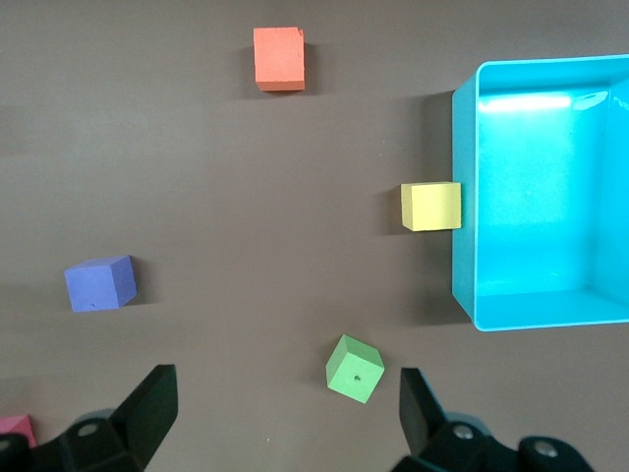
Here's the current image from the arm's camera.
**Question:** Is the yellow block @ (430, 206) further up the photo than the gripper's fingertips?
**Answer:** Yes.

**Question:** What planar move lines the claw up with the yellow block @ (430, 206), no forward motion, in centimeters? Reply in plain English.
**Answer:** 16.0 cm right and 6.2 cm up.

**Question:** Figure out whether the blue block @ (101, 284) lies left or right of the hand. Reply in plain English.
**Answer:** Left, judging by the image.

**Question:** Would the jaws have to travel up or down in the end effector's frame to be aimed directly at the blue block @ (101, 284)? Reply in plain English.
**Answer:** It's down.

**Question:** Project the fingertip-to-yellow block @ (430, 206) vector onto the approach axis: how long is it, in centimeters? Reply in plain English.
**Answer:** 33.0 cm in the pointing direction.

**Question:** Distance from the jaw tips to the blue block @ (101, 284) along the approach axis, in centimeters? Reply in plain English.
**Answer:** 33.5 cm forward.

